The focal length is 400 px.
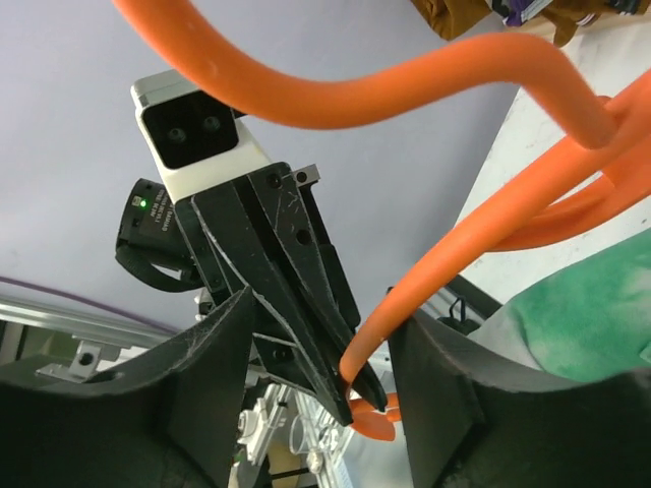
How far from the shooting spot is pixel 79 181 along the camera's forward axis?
651 mm

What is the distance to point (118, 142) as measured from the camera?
0.65m

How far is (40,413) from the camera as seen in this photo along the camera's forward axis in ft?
0.14

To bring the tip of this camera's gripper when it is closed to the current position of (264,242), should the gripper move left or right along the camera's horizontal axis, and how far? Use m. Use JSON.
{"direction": "left", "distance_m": 0.026}

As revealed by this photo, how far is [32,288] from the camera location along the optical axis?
68.1 cm

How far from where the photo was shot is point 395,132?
760mm

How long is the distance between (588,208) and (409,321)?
0.05 m

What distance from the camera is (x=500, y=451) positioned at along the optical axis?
2.32 inches

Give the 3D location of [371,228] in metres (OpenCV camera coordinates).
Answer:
(0.098, -0.034, 0.811)

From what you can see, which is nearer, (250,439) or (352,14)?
(352,14)

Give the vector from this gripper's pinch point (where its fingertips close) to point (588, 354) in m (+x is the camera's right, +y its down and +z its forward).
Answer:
(0.104, 0.021, 0.002)

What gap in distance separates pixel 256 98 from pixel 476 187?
76.8 centimetres

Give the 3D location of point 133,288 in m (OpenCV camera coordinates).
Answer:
(-0.349, 0.080, 0.727)

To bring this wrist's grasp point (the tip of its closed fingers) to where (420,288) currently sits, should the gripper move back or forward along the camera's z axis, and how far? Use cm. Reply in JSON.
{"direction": "back", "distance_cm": 4.3}

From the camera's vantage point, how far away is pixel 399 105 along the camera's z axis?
0.07 m

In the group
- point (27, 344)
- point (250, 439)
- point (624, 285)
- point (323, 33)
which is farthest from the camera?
point (27, 344)

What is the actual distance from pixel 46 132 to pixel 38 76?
0.08 meters

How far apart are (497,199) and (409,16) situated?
2.413 feet

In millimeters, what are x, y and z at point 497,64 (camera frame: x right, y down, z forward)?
(28, -29, 63)

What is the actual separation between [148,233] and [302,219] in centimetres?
13.0

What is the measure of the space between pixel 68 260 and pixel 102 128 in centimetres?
23.7

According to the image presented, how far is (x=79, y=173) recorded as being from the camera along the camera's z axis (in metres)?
0.65

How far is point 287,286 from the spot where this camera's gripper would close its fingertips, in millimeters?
32

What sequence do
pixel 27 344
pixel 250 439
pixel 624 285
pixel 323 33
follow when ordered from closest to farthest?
pixel 624 285 < pixel 323 33 < pixel 250 439 < pixel 27 344

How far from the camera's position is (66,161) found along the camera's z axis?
63.7 centimetres

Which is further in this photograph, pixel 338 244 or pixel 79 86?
pixel 338 244
